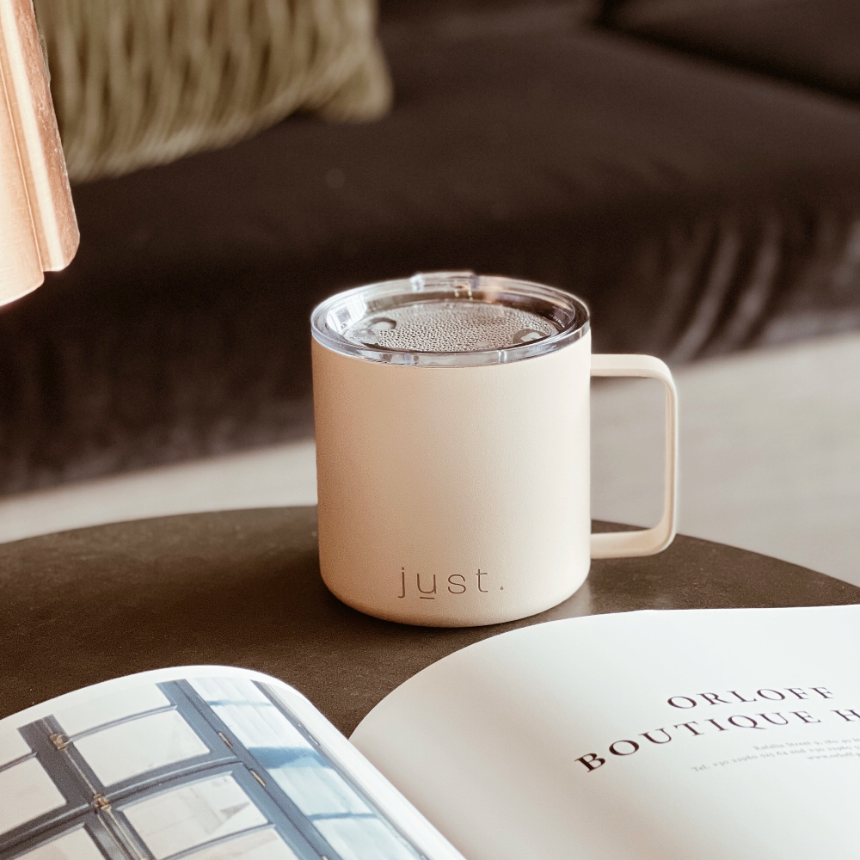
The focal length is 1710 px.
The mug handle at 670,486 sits 56.2 cm from the camera.
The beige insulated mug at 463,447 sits 51.0 cm from the camera.
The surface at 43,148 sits 43.9 cm from the camera.
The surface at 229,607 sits 55.8 cm from the camera.
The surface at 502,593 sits 52.6 cm from the camera.
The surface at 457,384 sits 50.3 cm from the camera.
